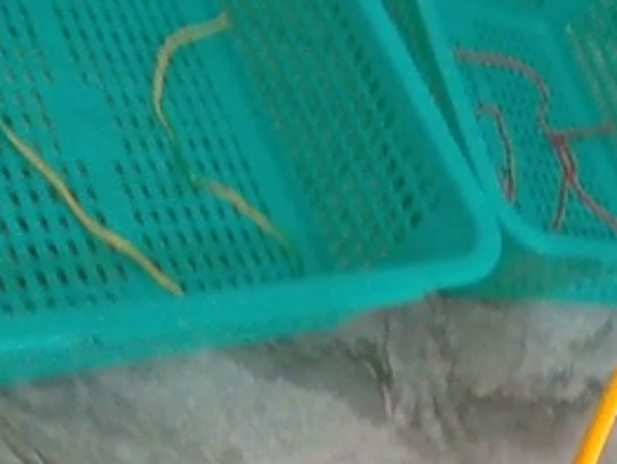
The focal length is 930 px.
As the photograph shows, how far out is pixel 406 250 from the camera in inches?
18.31

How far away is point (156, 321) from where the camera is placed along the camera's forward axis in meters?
0.334

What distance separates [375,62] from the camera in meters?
0.490

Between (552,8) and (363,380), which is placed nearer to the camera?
(363,380)

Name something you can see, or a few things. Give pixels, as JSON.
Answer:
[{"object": "yellow cable", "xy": [599, 434]}]

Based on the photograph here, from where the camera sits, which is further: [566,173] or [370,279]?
[566,173]

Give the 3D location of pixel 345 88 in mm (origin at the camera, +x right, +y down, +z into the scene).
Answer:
(21, -76, 509)

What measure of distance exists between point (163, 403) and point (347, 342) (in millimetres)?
107

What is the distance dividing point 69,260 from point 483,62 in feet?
1.214

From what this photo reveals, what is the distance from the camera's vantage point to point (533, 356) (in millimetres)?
547

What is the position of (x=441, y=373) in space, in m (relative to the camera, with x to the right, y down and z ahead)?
(0.074, 0.079, 0.510)

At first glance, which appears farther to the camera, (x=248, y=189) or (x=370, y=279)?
(x=248, y=189)

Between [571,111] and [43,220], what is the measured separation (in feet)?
1.378

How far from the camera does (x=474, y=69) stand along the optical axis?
69.0cm

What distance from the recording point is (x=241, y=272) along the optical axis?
494 millimetres

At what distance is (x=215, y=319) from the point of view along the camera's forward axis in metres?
0.346

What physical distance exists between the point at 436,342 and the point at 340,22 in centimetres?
18.2

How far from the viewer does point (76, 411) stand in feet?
1.374
